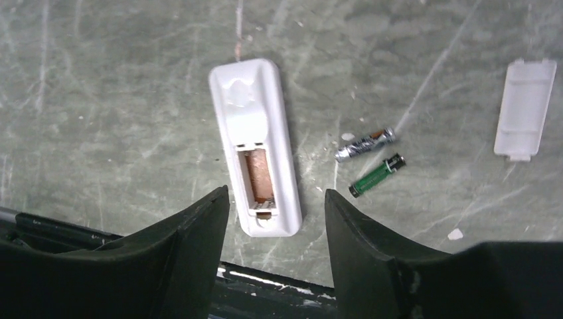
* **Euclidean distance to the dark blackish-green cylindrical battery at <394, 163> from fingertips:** 94mm
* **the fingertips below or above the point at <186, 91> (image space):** below
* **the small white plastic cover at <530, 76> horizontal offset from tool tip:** 148mm to the right
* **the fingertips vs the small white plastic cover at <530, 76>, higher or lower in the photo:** lower
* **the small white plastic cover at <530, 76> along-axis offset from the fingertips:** 63mm
